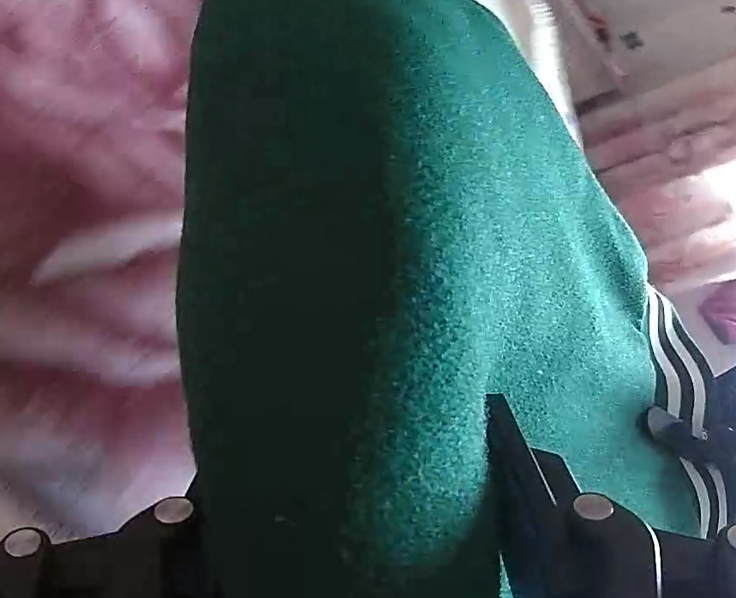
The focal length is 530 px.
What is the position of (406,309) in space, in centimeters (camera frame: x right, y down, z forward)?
(0.7, 0.2, 9.3)

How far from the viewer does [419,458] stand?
0.086 metres

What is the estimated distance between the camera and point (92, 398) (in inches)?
8.47

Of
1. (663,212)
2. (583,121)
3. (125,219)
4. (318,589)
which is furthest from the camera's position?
(583,121)

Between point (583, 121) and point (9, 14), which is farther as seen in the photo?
point (583, 121)

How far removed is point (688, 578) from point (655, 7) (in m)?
1.906

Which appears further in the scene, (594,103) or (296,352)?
(594,103)

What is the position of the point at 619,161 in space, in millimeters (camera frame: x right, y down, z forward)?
(785, -422, 1474)

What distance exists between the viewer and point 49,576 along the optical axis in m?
0.065

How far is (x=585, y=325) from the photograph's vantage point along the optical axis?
165mm

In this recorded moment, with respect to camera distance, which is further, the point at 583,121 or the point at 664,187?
the point at 583,121

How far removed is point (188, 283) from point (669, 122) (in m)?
1.662

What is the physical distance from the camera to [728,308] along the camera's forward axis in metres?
1.170

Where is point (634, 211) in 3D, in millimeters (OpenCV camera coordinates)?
(790, -252, 1405)

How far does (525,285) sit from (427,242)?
50 millimetres

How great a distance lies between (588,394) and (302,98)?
12.6cm

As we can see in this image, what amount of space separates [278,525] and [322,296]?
0.039 m

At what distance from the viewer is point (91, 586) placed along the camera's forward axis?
0.068 meters

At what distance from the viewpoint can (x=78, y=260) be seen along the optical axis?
0.734ft

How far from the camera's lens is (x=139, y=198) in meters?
0.252

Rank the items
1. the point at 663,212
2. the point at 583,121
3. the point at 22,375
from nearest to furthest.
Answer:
1. the point at 22,375
2. the point at 663,212
3. the point at 583,121

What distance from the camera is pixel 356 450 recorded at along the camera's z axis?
0.082 m

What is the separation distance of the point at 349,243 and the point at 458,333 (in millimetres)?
27
